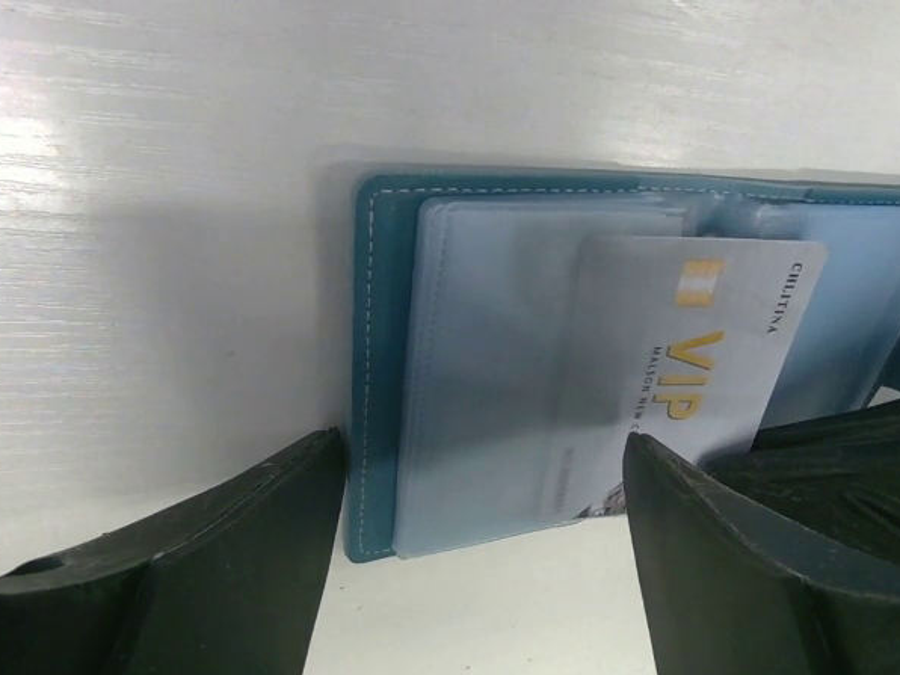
Suppose the whitish credit card @ x=690, y=302 gets nudged to the right in the picture; would it end up more centred? Format: JSON
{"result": "no"}

Which way, left or right, should a helper shove the whitish credit card @ x=690, y=302, as seen by the camera, so the gap between it and the gripper shrinks? Format: JSON
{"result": "left"}

